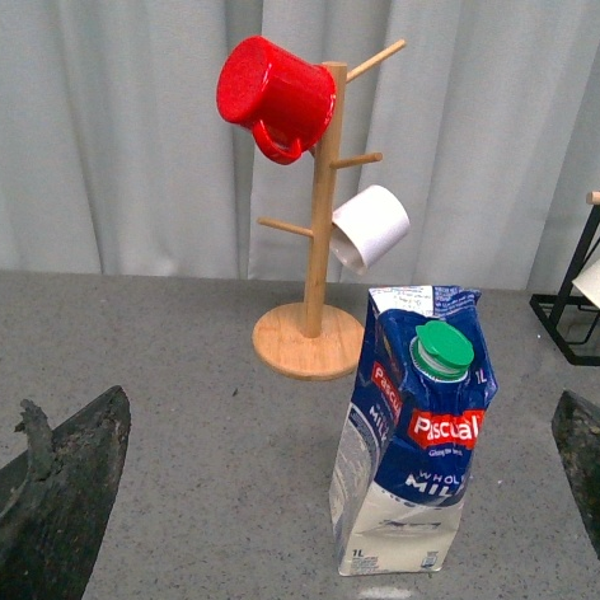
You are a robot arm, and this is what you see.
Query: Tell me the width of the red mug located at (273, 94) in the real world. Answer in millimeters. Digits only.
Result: 94
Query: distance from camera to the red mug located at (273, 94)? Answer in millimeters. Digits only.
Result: 370
